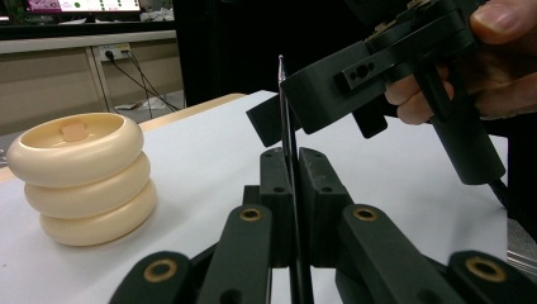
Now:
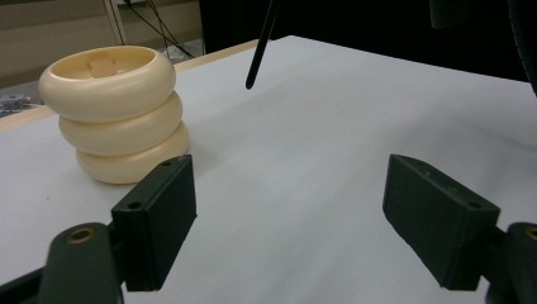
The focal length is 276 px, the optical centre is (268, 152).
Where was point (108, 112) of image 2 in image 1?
[74, 177]
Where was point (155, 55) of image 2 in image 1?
[123, 121]
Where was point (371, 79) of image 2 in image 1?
[334, 130]
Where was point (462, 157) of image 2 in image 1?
[414, 203]
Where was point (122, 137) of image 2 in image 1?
[87, 200]
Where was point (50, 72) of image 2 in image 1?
[19, 142]
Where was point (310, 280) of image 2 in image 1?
out of view
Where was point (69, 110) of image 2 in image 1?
[35, 178]
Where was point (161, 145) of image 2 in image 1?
[127, 204]
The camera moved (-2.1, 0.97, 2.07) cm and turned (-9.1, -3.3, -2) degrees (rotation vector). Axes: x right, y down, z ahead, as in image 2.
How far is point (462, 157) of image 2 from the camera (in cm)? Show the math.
Match in image 1: (414, 203)
Lens distortion: small
With the camera's turn undone = (414, 203) rotated by (9.1, 3.3, 2) degrees = (431, 165)
Parallax in x = 431 - 462 = -31 px
Pixels from centre = 431 - 268 = 163 px
Depth = (focal length * move right - pixels from centre * move ahead) / parallax = (276 * (-2.1) - 163 * 2.07) / (-31) = (-579.6 - 337.41) / (-31) = -917.01 / (-31) = 29.6 cm
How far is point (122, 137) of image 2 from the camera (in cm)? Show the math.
Match in image 1: (87, 200)
Lens distortion: small
With the camera's turn undone = (87, 200) rotated by (9.1, 3.3, 2) degrees = (110, 149)
Parallax in x = 110 - 122 = -12 px
Pixels from centre = 110 - 268 = -158 px
Depth = (focal length * move right - pixels from centre * move ahead) / parallax = (276 * (-2.1) - (-158) * 2.07) / (-12) = (-579.6 - (-327.06)) / (-12) = -252.54 / (-12) = 21.0 cm
